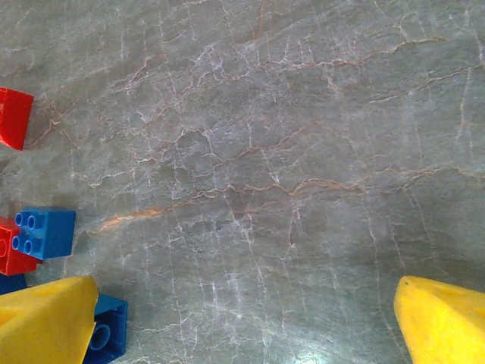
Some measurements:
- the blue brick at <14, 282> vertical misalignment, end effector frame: down 0.096 m
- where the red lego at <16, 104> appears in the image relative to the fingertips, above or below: above
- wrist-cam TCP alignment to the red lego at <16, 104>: left 0.188 m, then up 0.023 m
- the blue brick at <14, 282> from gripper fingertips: 0.224 m
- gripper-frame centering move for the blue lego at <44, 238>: left 0.132 m, then down 0.046 m
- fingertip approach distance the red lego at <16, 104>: 0.174 m
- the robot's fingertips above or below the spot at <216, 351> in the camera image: above
